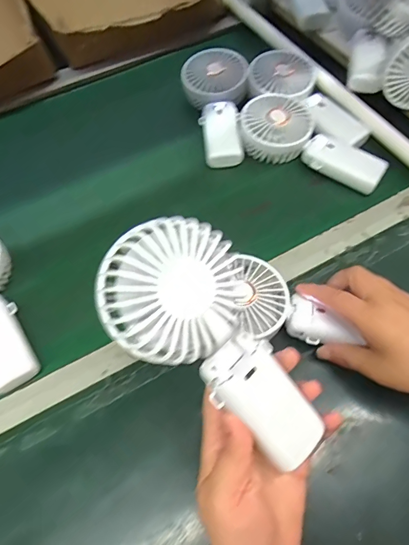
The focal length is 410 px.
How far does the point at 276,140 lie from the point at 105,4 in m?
0.65

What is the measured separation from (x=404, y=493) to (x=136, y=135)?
0.48m

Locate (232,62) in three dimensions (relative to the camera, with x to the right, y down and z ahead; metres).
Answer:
(0.038, -0.284, 0.552)

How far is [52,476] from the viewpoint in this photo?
1.107 feet

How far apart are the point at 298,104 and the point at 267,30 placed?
0.18m

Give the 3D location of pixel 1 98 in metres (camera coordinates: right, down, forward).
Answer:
(-0.284, -0.244, 0.571)

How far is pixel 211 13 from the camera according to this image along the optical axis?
2.067 feet

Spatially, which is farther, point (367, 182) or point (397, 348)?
point (367, 182)

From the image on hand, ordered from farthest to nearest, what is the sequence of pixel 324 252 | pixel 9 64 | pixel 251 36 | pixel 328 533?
pixel 251 36
pixel 9 64
pixel 324 252
pixel 328 533

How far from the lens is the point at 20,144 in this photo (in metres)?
0.55

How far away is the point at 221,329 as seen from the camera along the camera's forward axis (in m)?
0.24

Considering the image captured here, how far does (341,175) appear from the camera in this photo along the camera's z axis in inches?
19.04

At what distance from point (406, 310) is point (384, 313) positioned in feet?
0.06

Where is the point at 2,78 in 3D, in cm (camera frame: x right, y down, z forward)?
(-27.5, -26.5, 55.6)

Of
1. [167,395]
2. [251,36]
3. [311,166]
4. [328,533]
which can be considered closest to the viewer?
[328,533]

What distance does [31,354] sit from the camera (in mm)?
389

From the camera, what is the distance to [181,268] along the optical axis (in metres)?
0.23

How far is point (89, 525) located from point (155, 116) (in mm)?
450

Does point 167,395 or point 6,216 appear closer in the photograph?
point 167,395

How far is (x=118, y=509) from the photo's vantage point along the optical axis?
33.1 cm

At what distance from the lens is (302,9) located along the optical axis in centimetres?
59.3

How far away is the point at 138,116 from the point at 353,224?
0.30 m
